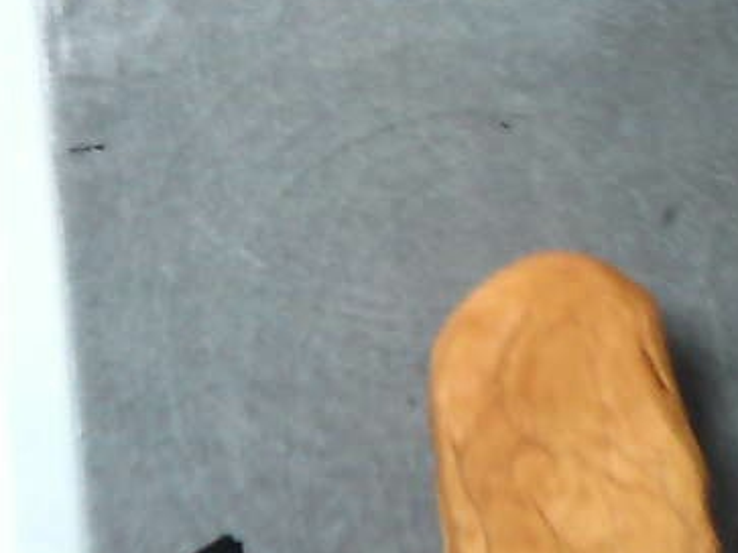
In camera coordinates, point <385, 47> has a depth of 9.5 inches.
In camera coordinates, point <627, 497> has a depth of 5.9 inches.
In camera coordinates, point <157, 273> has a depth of 9.1 inches.
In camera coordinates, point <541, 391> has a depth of 6.1 inches.
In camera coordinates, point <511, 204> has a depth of 8.6 inches.
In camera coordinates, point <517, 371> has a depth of 6.2 inches.
